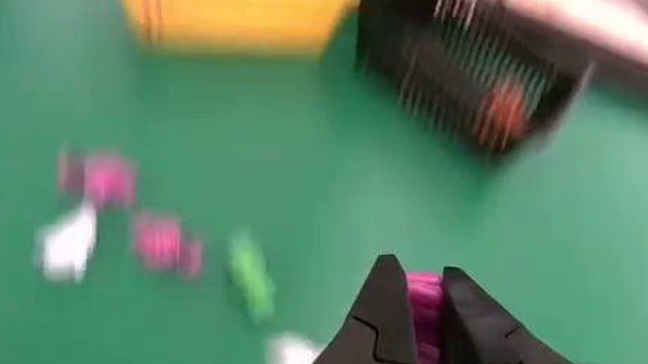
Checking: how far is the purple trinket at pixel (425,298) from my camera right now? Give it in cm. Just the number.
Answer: 8.6
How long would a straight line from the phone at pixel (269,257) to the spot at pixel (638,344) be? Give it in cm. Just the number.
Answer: phone not visible
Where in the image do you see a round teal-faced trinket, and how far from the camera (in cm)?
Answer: round teal-faced trinket not found
